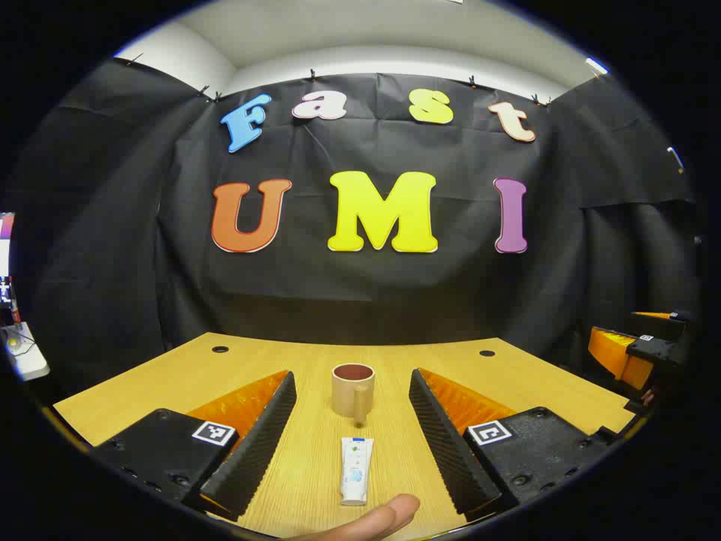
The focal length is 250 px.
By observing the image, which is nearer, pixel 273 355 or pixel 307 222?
pixel 273 355

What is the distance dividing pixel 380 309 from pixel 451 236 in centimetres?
33.8

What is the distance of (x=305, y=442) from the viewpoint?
0.256 m

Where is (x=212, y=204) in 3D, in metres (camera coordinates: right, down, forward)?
(-0.503, -0.258, 0.678)

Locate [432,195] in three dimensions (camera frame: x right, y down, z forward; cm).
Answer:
(22.9, -27.2, 71.1)

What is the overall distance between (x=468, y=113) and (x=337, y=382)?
3.788 feet

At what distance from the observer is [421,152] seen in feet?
2.348

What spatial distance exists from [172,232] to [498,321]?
3.925 feet

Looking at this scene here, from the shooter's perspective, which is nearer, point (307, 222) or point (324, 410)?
point (324, 410)

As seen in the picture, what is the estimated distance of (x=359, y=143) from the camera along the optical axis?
2.309 feet

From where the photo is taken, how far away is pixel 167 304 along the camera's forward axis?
0.663 metres

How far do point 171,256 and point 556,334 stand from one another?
1423 mm

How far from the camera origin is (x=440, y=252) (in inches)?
27.81

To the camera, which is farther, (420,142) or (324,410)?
(420,142)

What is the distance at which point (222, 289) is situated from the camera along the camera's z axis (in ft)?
2.199

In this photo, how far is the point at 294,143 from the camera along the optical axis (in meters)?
0.701

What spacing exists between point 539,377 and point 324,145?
3.224 feet

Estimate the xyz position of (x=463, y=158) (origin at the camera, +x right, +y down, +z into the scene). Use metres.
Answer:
(0.369, -0.458, 0.723)

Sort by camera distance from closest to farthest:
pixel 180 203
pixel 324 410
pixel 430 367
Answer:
pixel 324 410, pixel 430 367, pixel 180 203

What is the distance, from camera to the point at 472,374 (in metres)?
0.465

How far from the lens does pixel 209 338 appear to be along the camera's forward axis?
0.604 meters

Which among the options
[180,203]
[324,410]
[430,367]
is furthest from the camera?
[180,203]

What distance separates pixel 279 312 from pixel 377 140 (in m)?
0.712
